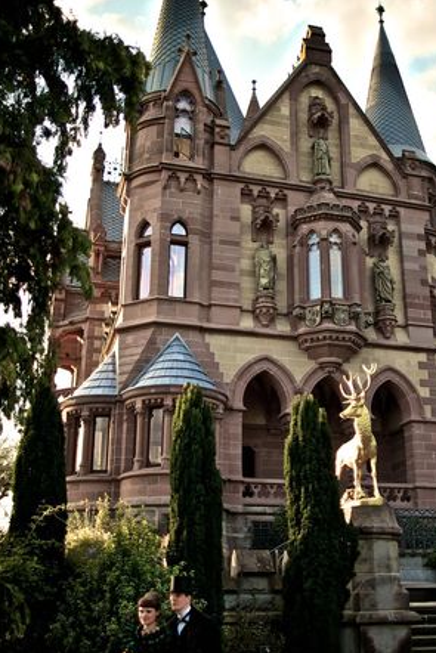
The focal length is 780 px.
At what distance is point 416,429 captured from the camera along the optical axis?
24998 mm

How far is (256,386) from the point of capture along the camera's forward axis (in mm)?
25937

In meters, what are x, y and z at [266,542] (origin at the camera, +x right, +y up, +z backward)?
(1.33, -5.89, -21.05)

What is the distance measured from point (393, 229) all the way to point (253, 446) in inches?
365

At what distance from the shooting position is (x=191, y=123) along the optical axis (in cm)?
2653

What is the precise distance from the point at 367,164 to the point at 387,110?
4.79 meters

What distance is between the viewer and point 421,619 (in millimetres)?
13281

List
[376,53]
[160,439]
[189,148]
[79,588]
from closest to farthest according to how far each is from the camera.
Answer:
1. [79,588]
2. [160,439]
3. [189,148]
4. [376,53]

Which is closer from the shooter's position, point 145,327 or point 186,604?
point 186,604

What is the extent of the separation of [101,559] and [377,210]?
61.2 feet

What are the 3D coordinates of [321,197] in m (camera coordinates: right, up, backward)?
(3.44, 4.30, -25.69)

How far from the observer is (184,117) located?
87.4 ft

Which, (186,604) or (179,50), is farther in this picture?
(179,50)

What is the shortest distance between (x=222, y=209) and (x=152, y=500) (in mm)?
9957

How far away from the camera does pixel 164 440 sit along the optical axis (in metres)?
21.5

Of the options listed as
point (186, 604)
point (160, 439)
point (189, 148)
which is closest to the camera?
point (186, 604)

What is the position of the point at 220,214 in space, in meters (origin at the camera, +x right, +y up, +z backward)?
(0.10, 3.68, -25.68)

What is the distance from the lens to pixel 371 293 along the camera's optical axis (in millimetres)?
26389

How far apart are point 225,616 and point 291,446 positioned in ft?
10.9

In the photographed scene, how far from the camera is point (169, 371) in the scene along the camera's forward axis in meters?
22.2

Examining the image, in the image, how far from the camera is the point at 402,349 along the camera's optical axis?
25848mm

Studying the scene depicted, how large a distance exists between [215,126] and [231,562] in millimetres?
16688
